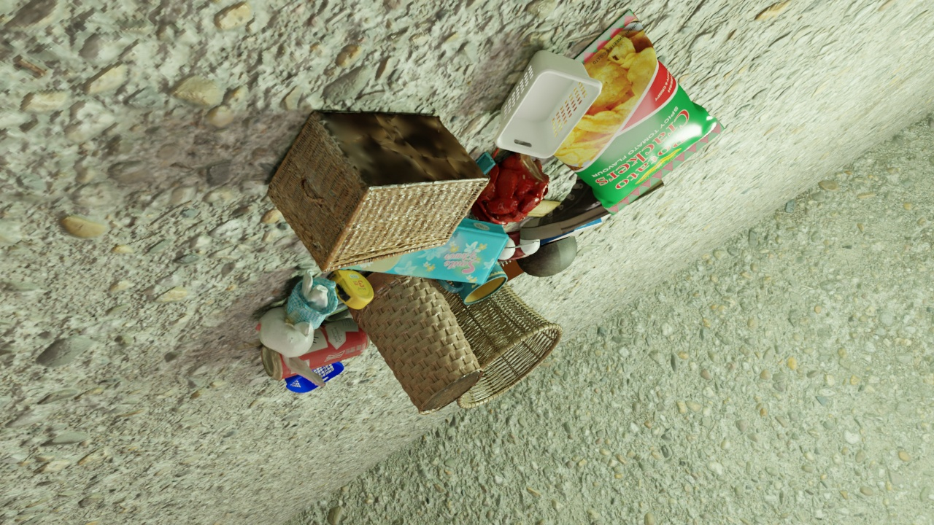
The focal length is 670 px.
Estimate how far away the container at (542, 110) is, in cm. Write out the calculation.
Opposite edges: (573, 58), (516, 152)
Physical size: about 12.9 cm
Apparent size = sqrt((573 - 516)^2 + (152 - 58)^2) = 110 px
Distance from the camera = focal length * physical size / apparent size = 670 * 12.9 / 110 = 78.6 cm
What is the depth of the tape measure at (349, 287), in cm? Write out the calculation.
Opposite edges: (335, 270), (365, 306)
Physical size: about 7.0 cm
Apparent size = sqrt((365 - 335)^2 + (306 - 270)^2) = 47 px
Distance from the camera = focal length * physical size / apparent size = 670 * 7.0 / 47 = 99.8 cm
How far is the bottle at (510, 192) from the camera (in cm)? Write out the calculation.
Opposite edges: (528, 155), (498, 224)
Physical size: about 10.6 cm
Apparent size = sqrt((528 - 498)^2 + (224 - 155)^2) = 75 px
Distance from the camera = focal length * physical size / apparent size = 670 * 10.6 / 75 = 94.7 cm
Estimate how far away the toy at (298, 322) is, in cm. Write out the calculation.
Opposite edges: (307, 271), (308, 380)
Physical size: about 15.3 cm
Apparent size = sqrt((308 - 307)^2 + (380 - 271)^2) = 109 px
Distance from the camera = focal length * physical size / apparent size = 670 * 15.3 / 109 = 94.0 cm
